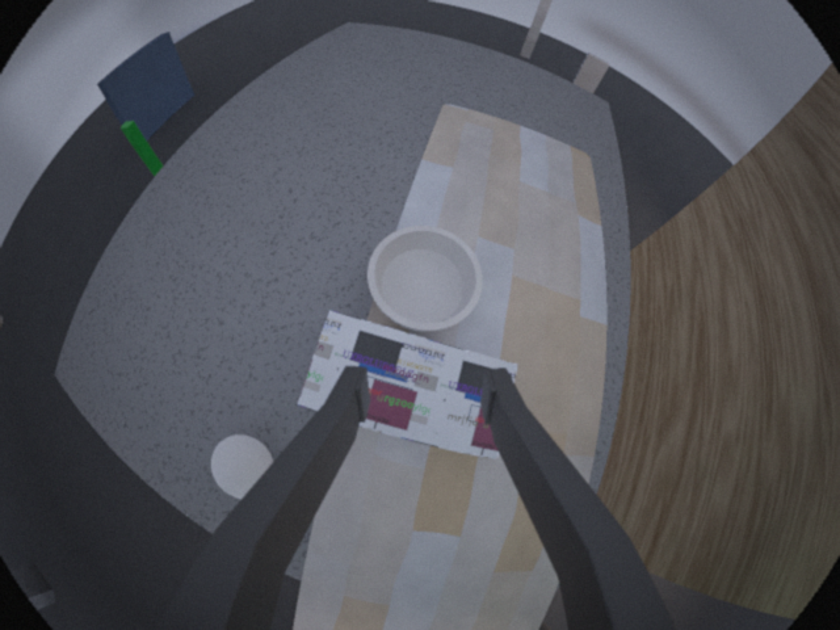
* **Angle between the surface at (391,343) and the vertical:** 90 degrees
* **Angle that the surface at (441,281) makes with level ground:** 0 degrees
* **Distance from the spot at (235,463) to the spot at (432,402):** 124 mm
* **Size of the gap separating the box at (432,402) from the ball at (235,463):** 40 mm
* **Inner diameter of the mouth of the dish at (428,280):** 72 mm
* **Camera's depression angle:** 71 degrees
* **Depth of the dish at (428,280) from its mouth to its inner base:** 19 mm
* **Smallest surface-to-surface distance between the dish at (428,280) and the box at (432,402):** 7 mm
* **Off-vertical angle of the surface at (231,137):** 90 degrees
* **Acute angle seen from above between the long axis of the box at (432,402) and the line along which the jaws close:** 14 degrees
